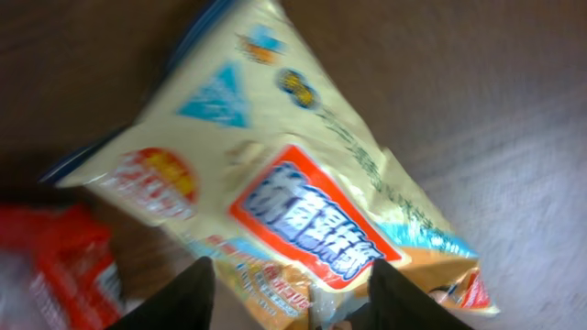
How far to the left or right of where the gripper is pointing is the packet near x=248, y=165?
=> left 0.019 meters
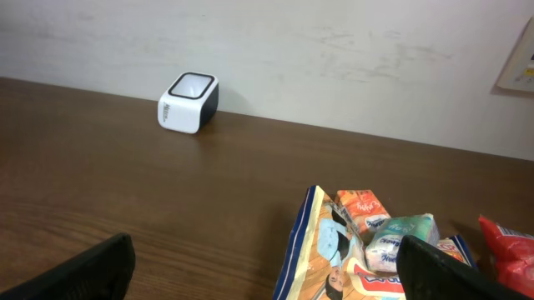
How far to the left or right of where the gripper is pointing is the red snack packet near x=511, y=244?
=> right 0.271 meters
